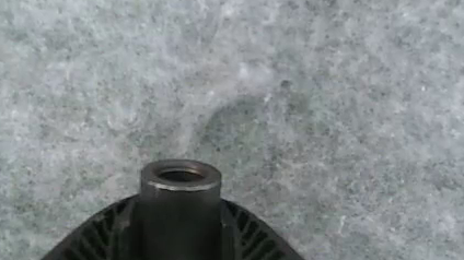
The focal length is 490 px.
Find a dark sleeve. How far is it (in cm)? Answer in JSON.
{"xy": [177, 247], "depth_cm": 11.0}
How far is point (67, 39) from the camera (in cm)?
13.2
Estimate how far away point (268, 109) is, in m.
0.137
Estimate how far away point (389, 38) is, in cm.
14.0
